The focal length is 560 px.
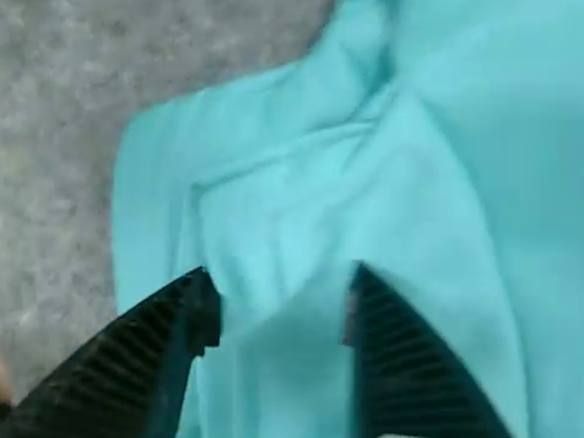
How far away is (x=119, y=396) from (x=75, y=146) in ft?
0.19

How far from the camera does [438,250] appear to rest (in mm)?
118

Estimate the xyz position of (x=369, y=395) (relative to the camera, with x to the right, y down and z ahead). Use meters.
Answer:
(0.012, 0.028, 0.091)

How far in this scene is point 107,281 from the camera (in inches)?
5.54

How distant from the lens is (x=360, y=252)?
0.12m

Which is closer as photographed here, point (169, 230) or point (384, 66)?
point (384, 66)

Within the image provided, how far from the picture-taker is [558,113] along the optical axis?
0.341 ft

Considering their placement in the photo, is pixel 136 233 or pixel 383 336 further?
pixel 136 233

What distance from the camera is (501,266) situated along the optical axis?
0.12 meters

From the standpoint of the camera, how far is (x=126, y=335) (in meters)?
0.10

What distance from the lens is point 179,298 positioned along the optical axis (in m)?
0.12

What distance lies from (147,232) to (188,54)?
4.2cm

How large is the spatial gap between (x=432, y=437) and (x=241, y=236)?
58 millimetres

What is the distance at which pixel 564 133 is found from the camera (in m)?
0.11

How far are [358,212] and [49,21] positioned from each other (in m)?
0.07

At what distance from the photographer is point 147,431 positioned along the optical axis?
85mm

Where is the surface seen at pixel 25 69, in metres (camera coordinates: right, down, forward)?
(-0.055, -0.031, 0.112)

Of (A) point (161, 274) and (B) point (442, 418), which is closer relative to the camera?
(B) point (442, 418)

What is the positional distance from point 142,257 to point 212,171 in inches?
1.16

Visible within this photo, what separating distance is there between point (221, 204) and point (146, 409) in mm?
47

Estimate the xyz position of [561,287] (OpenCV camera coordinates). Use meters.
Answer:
(0.056, 0.014, 0.120)
